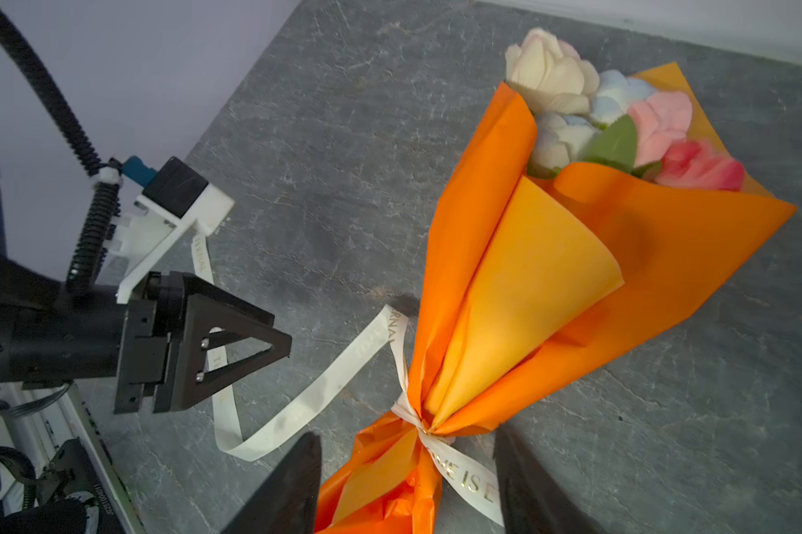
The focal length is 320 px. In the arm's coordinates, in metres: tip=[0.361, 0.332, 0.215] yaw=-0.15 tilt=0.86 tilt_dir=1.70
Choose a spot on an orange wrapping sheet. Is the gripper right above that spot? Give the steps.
Orange wrapping sheet: at (679, 237)
Where the gripper would land: (467, 416)
Offset right in the picture ≈ 0.151 m
Offset up in the picture ≈ 0.107 m
Picture right, in the arm's axes = (cos(yaw), sin(yaw)) = (cos(-0.15), sin(-0.15)) = (0.989, -0.149)
Picture up, in the arm's axes = (-sin(yaw), cos(yaw)) = (0.149, 0.989)
Move = offset right × picture right + offset up × picture up = 0.151 × (0.989, -0.149) + 0.107 × (0.149, 0.989) = (0.165, 0.083) m
Goal = tip + move = (0.361, 0.332) + (0.165, 0.083) = (0.526, 0.415) m
Distance to move = √(0.165² + 0.083²) = 0.185 m
Lined up (within 0.02 m)? 0.185 ≥ 0.02, so no
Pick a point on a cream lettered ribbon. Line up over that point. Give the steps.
Cream lettered ribbon: at (472, 480)
Where the gripper would land: (467, 416)
Offset right in the picture ≈ 0.002 m
Offset up in the picture ≈ -0.037 m
Picture right, in the arm's axes = (cos(yaw), sin(yaw)) = (cos(-0.15), sin(-0.15)) = (0.989, -0.149)
Picture up, in the arm's axes = (-sin(yaw), cos(yaw)) = (0.149, 0.989)
Move = offset right × picture right + offset up × picture up = 0.002 × (0.989, -0.149) + (-0.037) × (0.149, 0.989) = (-0.004, -0.037) m
Goal = tip + move = (0.361, 0.332) + (-0.004, -0.037) = (0.357, 0.295) m
Distance to move = √((-0.004)² + (-0.037)²) = 0.037 m
Already lined up (within 0.02 m)? 0.037 ≥ 0.02, so no
